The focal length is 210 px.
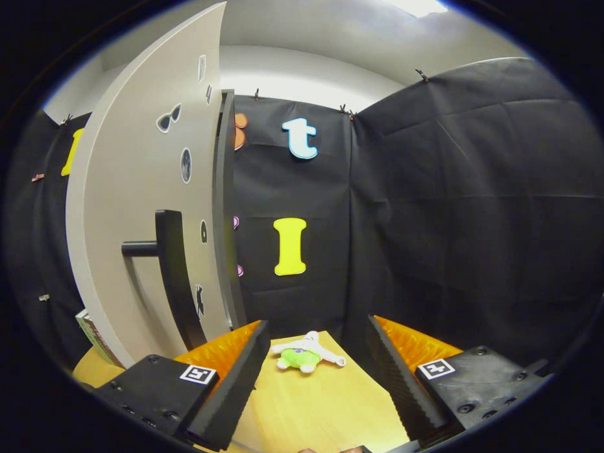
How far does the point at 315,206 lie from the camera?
1219 millimetres

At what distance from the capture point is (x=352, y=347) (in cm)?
119.9

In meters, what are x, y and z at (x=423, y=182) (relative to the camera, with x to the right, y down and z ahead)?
(0.524, -0.228, 0.803)

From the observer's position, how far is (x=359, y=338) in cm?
118.0

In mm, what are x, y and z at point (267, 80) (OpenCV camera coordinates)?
(-272, -1218, 1176)

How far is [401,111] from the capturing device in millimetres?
855

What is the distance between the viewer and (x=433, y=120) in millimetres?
676

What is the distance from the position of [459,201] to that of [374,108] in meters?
0.897

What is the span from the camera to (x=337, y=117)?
4.320ft

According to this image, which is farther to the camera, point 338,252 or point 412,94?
point 338,252

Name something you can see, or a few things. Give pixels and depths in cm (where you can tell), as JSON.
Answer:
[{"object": "black bar handle", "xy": [176, 276]}, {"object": "small plush toy", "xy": [304, 356], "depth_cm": 60.4}, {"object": "yellow table", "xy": [311, 407]}, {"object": "white cabinet", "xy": [148, 185]}]

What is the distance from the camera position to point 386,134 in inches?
39.87

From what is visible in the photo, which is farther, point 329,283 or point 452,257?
point 329,283

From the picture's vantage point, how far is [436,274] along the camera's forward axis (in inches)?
28.91

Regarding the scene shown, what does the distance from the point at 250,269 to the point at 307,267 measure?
13.03 inches

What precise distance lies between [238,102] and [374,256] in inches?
52.97

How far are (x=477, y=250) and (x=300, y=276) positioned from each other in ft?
3.002
